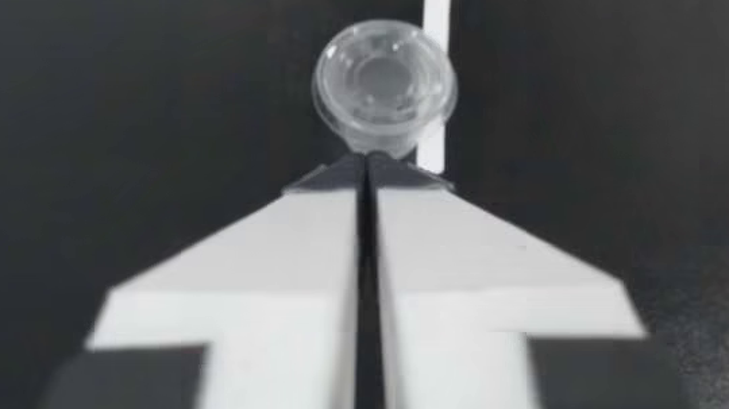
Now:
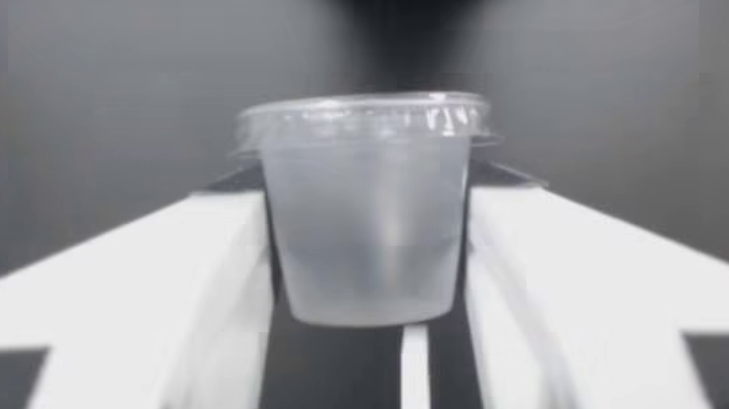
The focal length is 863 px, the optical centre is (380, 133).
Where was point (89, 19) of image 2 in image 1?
out of view
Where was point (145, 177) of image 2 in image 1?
out of view
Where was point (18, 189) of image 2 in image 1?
out of view
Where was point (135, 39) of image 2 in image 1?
out of view
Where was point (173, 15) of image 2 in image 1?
out of view
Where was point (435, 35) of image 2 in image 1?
out of view
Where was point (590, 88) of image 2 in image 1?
out of view
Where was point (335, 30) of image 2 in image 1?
out of view
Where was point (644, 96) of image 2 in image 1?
out of view
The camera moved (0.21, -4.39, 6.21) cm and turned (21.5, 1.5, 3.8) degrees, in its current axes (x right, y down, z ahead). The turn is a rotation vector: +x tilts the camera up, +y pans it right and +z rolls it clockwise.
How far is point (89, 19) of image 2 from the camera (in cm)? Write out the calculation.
Same point in image 1: out of view, so can't triangulate
Depth ≈ 47.6 cm
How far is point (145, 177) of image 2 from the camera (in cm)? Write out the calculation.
Same point in image 1: out of view, so can't triangulate
Depth ≈ 37.9 cm
